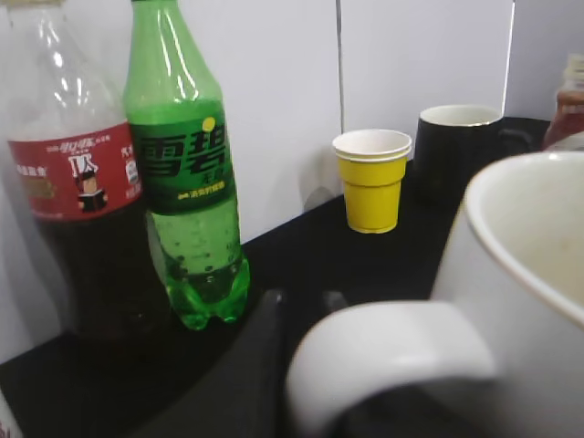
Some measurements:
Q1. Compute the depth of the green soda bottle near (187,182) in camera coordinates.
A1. 10.5 in

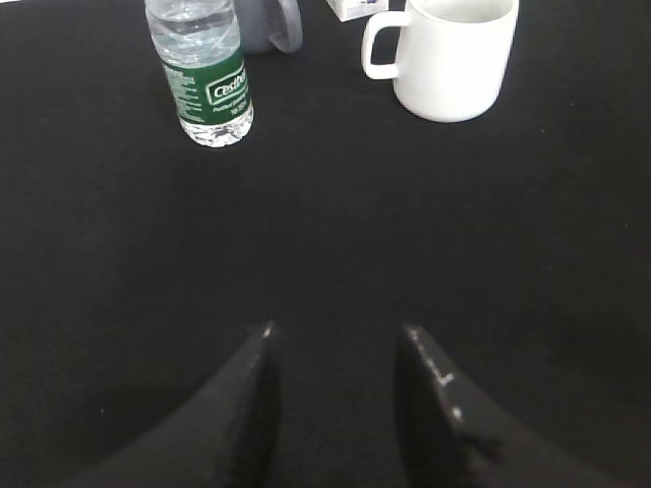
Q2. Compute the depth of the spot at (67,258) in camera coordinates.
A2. 13.2 in

